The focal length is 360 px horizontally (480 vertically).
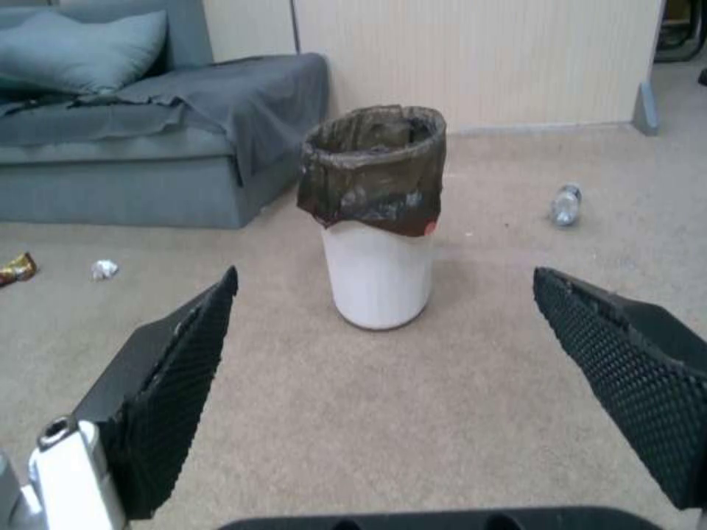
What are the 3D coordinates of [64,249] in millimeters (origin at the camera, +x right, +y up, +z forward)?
(-942, 57, 1170)

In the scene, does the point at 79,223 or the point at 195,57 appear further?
the point at 195,57

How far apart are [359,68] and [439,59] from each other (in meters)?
0.345

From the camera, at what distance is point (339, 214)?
58.3 centimetres

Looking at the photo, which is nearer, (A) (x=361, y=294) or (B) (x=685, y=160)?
(A) (x=361, y=294)

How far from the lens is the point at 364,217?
0.572 metres

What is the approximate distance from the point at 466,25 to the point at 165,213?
4.048 ft

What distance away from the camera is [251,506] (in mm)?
475

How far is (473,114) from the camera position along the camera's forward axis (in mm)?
1543

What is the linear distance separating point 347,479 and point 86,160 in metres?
1.213

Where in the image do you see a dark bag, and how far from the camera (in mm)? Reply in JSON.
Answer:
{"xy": [375, 171], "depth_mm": 547}

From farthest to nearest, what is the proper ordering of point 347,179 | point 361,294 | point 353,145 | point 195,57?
1. point 195,57
2. point 353,145
3. point 361,294
4. point 347,179

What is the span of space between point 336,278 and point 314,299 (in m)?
0.132

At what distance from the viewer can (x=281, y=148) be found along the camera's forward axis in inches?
46.07

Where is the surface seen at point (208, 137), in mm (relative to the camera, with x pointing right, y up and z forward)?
(-406, 283, 1012)

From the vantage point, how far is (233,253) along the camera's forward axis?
3.313ft

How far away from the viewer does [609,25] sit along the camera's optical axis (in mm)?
1292

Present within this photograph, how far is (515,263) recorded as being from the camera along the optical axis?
798 mm
